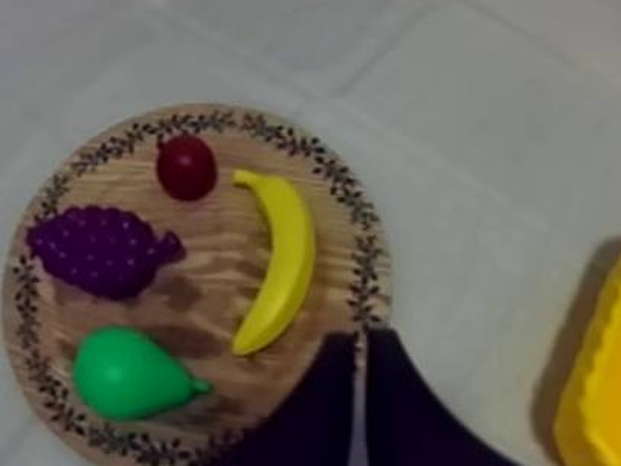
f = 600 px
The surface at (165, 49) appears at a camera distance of 0.538 metres.
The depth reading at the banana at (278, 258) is 0.413 metres.
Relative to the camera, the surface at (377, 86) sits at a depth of 0.521 metres.
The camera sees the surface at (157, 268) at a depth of 0.446 metres.
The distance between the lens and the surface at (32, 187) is 0.474 metres.
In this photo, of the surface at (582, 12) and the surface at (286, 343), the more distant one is the surface at (582, 12).
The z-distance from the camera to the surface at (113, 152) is 0.481 metres.
